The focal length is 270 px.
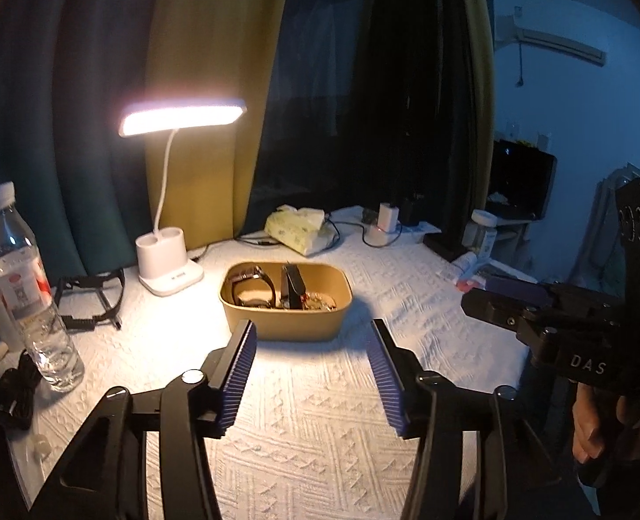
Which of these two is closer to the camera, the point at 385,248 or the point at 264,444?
the point at 264,444

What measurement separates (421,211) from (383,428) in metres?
0.550

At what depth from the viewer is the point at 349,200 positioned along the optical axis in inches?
37.71

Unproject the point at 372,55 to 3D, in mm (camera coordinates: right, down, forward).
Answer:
(261, -972, 1015)

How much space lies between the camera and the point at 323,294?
0.414 m

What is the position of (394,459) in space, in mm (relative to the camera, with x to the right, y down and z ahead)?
(70, 183, 193)

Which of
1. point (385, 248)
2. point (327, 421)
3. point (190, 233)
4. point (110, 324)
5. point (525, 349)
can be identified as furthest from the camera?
point (385, 248)

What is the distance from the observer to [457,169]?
97.5cm

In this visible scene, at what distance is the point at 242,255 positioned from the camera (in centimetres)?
51.5

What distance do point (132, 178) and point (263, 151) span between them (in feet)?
1.539

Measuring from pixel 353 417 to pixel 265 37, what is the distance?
58.3 cm

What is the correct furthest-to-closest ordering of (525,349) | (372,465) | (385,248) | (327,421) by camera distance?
(385,248), (525,349), (327,421), (372,465)

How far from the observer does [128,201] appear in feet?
1.285

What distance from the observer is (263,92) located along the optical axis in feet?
1.402

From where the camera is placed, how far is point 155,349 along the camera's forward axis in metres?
0.276

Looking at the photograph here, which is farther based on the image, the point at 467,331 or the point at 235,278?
the point at 467,331

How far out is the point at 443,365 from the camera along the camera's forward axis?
0.302m

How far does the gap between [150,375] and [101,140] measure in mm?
361

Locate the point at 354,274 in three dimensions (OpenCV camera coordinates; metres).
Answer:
(0.062, 0.026, 0.489)

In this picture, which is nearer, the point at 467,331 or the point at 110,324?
the point at 110,324

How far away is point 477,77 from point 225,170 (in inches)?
40.23

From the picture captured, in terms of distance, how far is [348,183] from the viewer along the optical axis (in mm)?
1003

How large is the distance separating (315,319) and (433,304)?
22.5 centimetres
